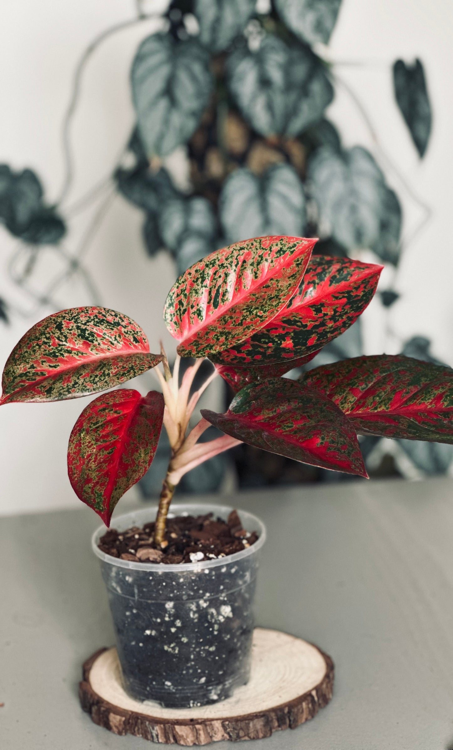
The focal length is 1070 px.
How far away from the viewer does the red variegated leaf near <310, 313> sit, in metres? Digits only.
0.661
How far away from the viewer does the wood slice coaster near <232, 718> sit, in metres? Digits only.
0.697
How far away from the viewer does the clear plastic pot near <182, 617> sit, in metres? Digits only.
0.695
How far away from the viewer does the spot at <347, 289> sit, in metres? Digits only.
0.663
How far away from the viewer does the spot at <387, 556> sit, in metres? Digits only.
1.017
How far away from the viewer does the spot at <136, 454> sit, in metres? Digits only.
0.627
